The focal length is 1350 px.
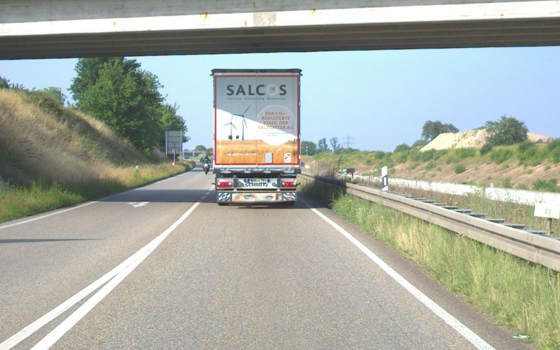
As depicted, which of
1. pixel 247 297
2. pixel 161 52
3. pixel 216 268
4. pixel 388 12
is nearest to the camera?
pixel 247 297

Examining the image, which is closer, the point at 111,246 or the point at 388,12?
the point at 111,246

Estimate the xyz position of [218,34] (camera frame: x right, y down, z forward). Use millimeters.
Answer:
(-1768, -4023, 38863)

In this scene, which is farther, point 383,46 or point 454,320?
point 383,46

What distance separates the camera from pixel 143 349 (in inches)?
428

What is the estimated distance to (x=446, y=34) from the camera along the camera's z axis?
3799cm

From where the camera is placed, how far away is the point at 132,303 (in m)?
14.2

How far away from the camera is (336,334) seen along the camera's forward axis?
1196 cm

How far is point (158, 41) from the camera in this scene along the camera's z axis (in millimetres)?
42728

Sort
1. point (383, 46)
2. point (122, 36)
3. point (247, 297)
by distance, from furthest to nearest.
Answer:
1. point (383, 46)
2. point (122, 36)
3. point (247, 297)

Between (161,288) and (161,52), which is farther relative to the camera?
(161,52)

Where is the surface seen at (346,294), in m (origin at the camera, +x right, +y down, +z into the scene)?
(0.76, 1.35, 15.39)

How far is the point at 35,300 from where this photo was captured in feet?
47.3

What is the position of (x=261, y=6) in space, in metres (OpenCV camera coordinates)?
(-0.48, -4.38, 35.41)

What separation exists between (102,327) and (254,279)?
5182 millimetres

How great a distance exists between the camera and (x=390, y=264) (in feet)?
64.3

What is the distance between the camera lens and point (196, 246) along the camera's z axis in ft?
76.0

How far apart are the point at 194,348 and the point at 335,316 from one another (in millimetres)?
2657

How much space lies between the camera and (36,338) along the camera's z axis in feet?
37.1

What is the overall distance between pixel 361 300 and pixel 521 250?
1914 mm

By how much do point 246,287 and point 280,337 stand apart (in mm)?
4421

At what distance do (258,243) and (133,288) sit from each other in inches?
326

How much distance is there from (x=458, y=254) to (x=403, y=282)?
858 millimetres
